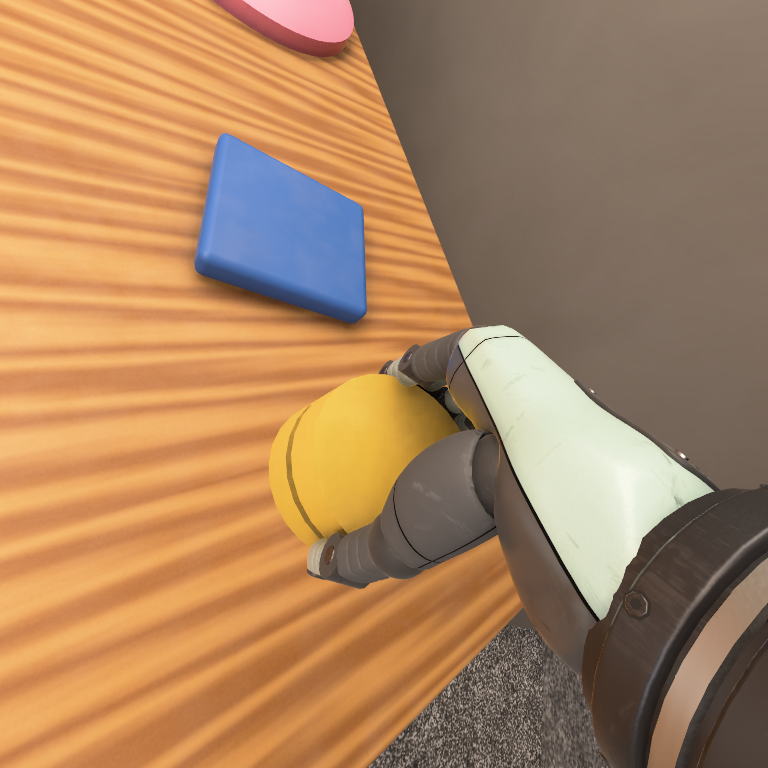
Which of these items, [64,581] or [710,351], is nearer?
[64,581]

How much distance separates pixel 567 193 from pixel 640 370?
0.529 meters

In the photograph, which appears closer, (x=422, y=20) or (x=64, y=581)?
(x=64, y=581)

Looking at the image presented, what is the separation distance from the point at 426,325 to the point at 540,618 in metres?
0.509

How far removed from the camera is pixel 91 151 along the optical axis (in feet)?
1.165

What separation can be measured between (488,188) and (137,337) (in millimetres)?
1226

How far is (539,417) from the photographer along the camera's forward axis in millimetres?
89

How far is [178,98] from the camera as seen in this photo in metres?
0.436

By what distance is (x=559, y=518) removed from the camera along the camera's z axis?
2.82 inches

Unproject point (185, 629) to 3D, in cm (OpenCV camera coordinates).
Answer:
(-14.5, 18.0, 27.6)

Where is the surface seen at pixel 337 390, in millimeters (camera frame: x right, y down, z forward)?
(-21, 3, 168)

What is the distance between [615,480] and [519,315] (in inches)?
48.64

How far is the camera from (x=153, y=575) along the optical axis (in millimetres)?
276

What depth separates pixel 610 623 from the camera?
0.199 ft

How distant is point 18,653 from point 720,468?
3.981ft

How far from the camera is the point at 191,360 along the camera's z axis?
344 mm

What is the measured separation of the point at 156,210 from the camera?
1.225ft

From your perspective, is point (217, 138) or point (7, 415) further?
point (217, 138)

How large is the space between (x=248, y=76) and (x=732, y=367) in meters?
1.099

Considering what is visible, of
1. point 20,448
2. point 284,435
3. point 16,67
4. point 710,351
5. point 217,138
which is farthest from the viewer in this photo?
point 710,351

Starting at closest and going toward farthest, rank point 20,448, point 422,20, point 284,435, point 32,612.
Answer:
point 284,435, point 32,612, point 20,448, point 422,20

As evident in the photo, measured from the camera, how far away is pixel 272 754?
28.2 centimetres

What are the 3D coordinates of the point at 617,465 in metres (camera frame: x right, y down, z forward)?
(0.044, 0.015, 0.071)
